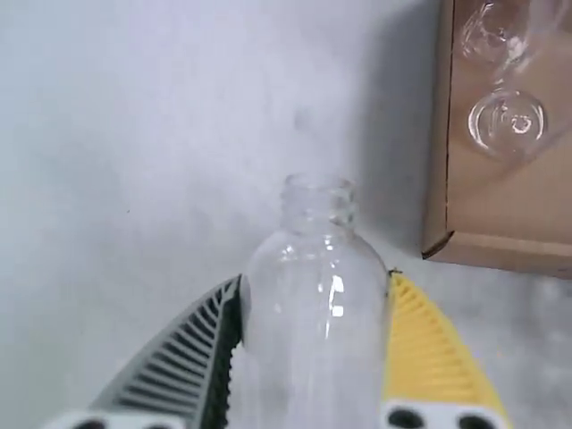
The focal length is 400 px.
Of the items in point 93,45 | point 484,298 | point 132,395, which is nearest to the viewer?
point 132,395

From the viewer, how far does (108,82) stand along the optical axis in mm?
243

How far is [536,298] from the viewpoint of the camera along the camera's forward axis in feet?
0.595

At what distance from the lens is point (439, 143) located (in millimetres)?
188

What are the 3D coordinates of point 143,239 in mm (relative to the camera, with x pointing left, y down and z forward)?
(77, 12, 217)

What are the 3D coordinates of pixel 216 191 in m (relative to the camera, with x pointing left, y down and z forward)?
(0.038, -0.014, 0.216)

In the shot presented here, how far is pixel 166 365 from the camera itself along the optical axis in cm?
9.0

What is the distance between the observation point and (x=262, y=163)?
216mm

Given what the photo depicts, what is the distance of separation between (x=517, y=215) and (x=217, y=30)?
0.630 feet

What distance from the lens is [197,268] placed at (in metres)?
0.209

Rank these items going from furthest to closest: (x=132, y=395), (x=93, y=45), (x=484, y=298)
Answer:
(x=93, y=45) > (x=484, y=298) > (x=132, y=395)

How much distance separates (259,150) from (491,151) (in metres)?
0.116

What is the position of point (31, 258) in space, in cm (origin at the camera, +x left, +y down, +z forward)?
(14.1, 2.3, 22.4)

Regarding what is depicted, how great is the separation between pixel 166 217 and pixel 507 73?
0.191 metres

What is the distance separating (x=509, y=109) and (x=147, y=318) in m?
0.210

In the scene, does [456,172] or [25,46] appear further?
[25,46]

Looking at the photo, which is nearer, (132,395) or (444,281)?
(132,395)

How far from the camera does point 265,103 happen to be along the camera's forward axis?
0.735ft

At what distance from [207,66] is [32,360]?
0.186 m

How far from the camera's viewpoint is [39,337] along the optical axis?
0.213 m

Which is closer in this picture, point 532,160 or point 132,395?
point 132,395

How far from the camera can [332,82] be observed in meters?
0.220

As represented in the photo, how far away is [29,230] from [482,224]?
24.1 cm
